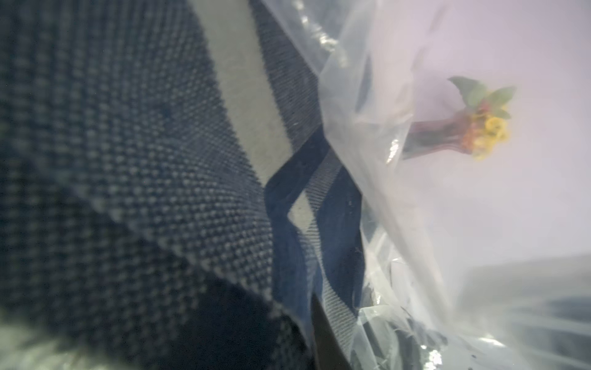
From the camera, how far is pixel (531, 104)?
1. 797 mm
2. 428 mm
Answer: 2
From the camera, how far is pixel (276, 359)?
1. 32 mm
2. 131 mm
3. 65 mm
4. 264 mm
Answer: 3
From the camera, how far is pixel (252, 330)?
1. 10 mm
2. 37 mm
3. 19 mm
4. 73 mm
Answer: 4
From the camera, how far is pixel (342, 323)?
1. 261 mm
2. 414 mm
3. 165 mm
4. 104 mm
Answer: 3
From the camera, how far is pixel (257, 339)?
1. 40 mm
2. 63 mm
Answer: 2
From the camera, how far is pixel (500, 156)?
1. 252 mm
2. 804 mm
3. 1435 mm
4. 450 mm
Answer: 4
